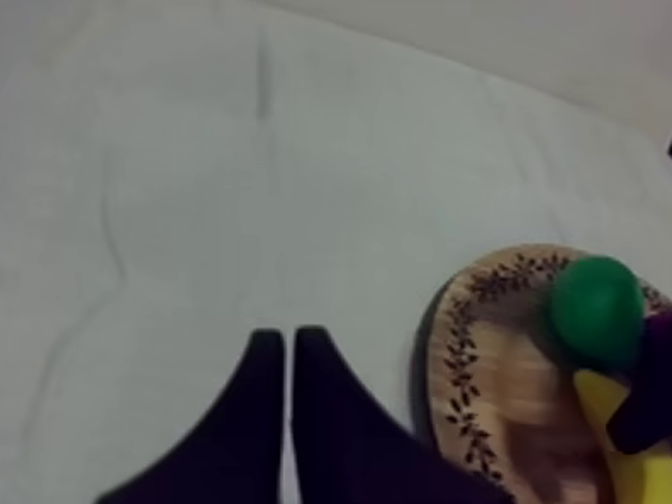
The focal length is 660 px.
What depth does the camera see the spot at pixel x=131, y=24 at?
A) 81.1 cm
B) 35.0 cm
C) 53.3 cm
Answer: C
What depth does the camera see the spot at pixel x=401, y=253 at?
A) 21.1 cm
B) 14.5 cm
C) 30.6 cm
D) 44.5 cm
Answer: D
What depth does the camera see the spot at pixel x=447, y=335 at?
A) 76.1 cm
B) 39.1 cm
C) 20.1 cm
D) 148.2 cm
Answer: B
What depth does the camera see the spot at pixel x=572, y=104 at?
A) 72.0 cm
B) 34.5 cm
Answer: A
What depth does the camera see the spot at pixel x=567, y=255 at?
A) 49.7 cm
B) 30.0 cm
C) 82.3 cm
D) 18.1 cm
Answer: A
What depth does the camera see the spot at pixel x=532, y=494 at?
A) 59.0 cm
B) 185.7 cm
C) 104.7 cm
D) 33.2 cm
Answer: D
